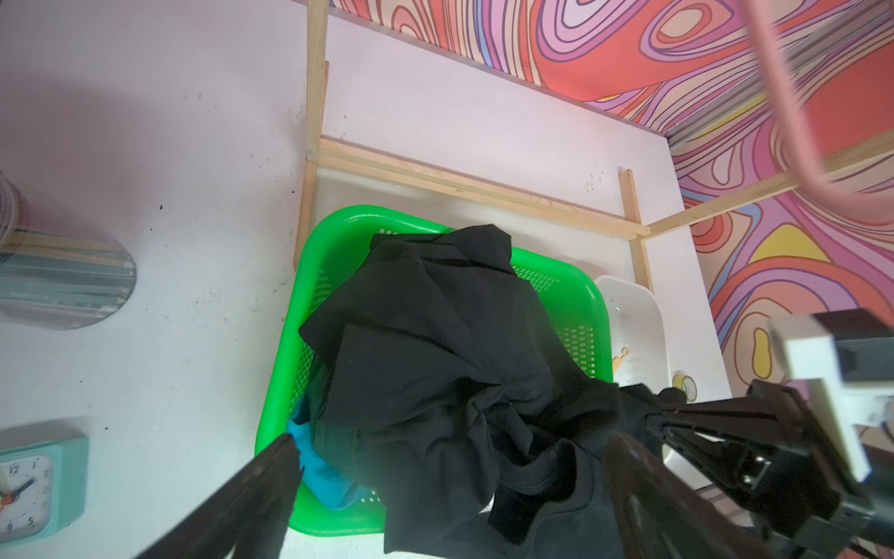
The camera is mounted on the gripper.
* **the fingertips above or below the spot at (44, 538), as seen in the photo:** above
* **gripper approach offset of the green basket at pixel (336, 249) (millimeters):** 230
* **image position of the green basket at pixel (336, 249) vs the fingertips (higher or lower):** higher
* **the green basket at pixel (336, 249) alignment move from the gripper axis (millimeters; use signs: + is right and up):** [-113, -33]
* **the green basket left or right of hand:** left
